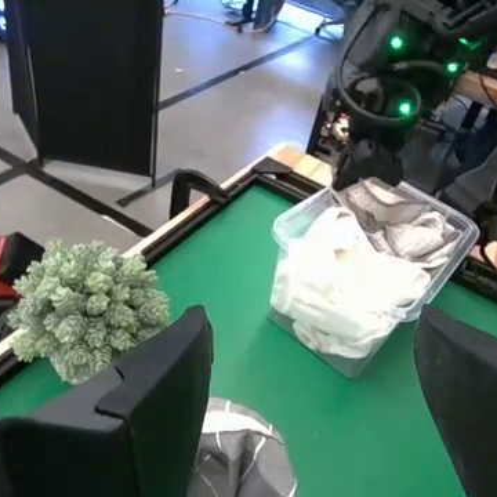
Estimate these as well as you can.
Which way should the gripper drift, left or right, to bump into the cloth seen at column 347, row 287?
right
Where would you grab the cloth seen at column 347, row 287, its left or right side, to pull it out toward the nearest side edge of the image?
right
